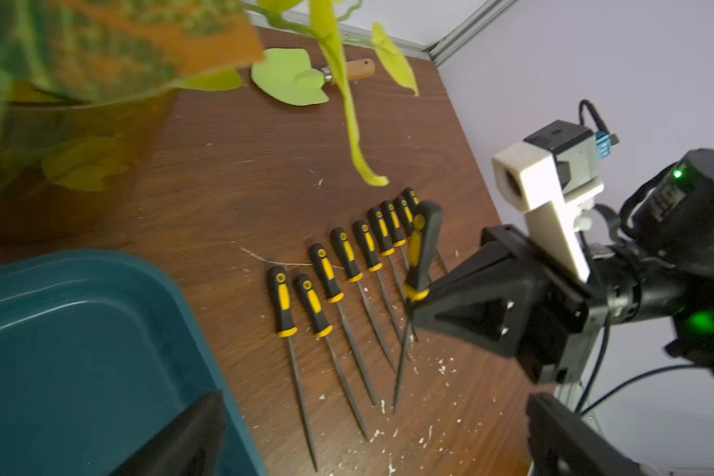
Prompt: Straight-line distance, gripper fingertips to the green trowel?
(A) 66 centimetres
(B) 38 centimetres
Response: B

